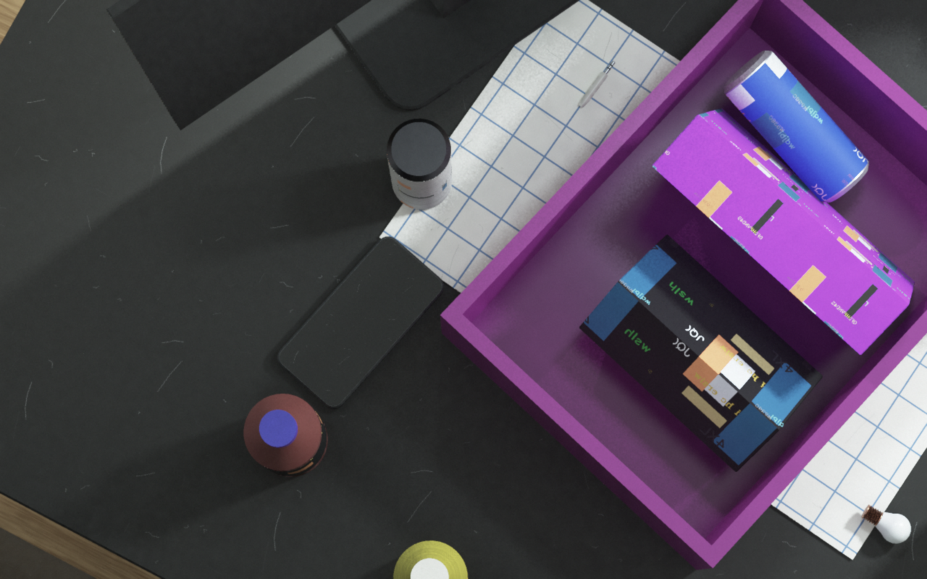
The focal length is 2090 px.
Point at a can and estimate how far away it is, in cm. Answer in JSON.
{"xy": [797, 127], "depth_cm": 175.6}
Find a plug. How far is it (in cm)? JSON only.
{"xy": [595, 85], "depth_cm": 184.7}
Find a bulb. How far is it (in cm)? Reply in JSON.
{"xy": [888, 524], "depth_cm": 177.6}
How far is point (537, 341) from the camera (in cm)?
182.1
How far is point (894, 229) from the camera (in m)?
1.835
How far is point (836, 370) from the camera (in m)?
1.817
